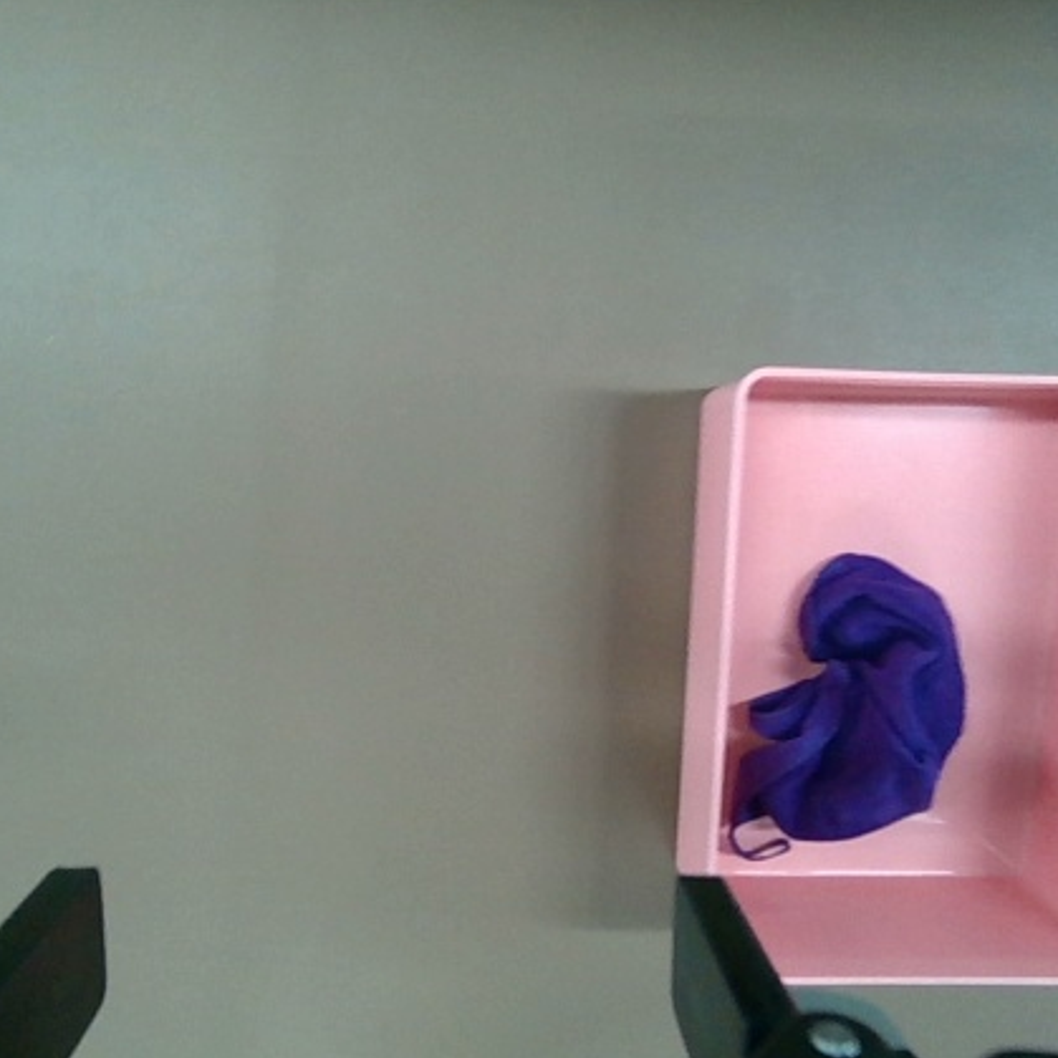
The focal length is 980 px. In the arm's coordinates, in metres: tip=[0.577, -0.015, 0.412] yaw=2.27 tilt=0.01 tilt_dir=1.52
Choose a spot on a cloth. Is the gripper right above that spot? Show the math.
Cloth: pixel (864, 733)
Spot straight below the gripper: (433, 557)
Error right in the picture ≈ 0.239 m
Error up in the picture ≈ -0.096 m
Picture right, in the arm's axes = (cos(yaw), sin(yaw)) = (cos(2.27), sin(2.27)) = (-0.644, 0.765)
Picture up, in the arm's axes = (-sin(yaw), cos(yaw)) = (-0.765, -0.644)
Move = error right × picture right + error up × picture up = 0.239 × (-0.644, 0.765) + (-0.096) × (-0.765, -0.644) = (-0.080, 0.245) m
New position = tip + move = (0.577, -0.015) + (-0.080, 0.245) = (0.497, 0.230) m
Length of the move = √((-0.080)² + 0.245²) = 0.258 m
Lined up (within 0.02 m)? 0.258 ≥ 0.02, so no
